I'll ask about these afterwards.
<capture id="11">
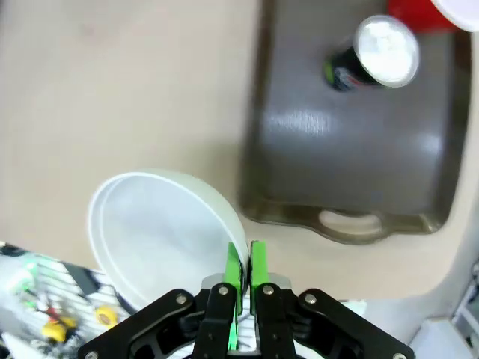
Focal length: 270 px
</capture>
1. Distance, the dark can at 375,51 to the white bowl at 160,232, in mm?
197 mm.
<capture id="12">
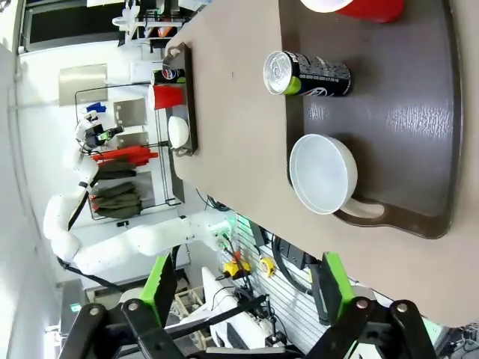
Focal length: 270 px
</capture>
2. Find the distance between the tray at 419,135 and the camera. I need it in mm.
267 mm.
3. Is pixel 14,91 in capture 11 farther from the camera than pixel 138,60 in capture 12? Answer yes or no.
No.
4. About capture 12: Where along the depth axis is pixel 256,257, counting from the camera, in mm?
995 mm.
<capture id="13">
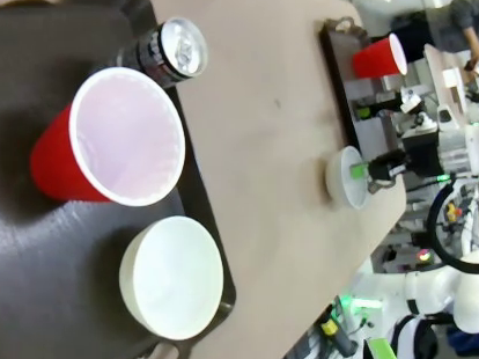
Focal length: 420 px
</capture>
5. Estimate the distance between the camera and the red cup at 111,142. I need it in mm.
350 mm.
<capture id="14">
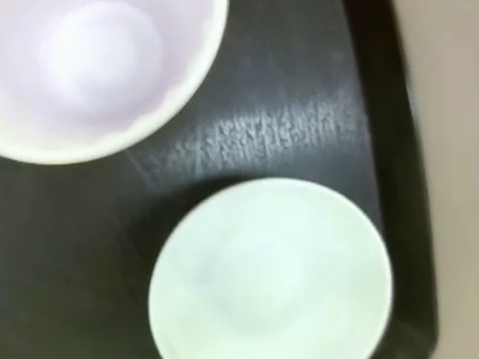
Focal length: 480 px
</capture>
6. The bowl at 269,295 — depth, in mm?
209 mm.
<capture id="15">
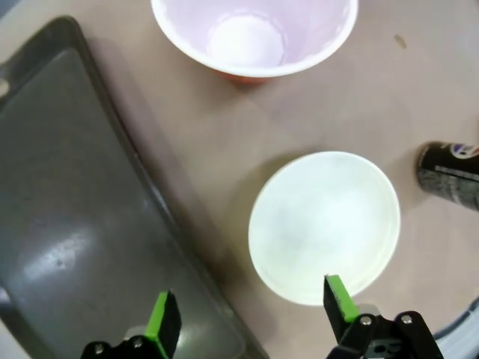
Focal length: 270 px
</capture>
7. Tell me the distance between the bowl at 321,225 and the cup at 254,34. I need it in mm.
155 mm.
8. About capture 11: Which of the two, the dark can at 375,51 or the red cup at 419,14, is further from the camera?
The red cup.
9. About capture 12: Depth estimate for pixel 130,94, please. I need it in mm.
3725 mm.
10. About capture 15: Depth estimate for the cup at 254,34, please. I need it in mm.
193 mm.
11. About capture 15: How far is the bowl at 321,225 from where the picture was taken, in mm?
177 mm.
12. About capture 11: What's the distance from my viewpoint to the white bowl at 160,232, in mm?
174 mm.
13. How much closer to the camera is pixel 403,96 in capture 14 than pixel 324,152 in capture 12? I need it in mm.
171 mm.
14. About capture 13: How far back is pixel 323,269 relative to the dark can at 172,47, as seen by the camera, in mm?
330 mm.
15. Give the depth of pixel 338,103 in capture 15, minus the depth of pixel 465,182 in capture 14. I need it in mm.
-66 mm.
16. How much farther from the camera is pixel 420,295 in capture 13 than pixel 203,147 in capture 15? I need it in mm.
784 mm.
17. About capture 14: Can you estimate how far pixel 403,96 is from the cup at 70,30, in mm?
172 mm.
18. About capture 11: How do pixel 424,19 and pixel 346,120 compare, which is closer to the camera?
Pixel 424,19.
